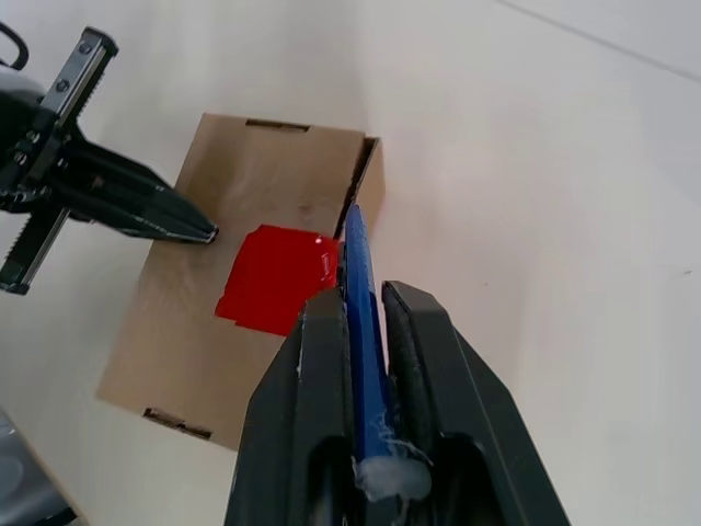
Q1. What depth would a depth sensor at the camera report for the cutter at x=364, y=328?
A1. 7.6 cm

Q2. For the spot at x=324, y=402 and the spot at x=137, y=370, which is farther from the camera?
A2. the spot at x=137, y=370

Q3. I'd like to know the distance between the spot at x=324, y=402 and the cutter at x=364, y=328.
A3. 1.9 cm

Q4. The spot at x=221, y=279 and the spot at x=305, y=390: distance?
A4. 13.1 cm

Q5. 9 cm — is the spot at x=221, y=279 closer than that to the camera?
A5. no

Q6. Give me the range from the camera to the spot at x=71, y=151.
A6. 19.2 cm

